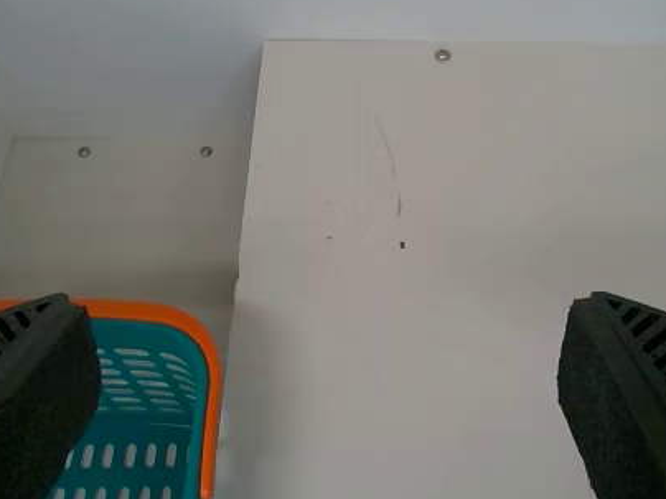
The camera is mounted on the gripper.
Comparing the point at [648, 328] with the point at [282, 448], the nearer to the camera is the point at [648, 328].
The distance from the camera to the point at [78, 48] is 66.0 cm.
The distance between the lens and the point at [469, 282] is 48.9 cm.
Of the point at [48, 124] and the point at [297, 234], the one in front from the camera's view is the point at [297, 234].
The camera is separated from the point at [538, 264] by 49.4 cm.
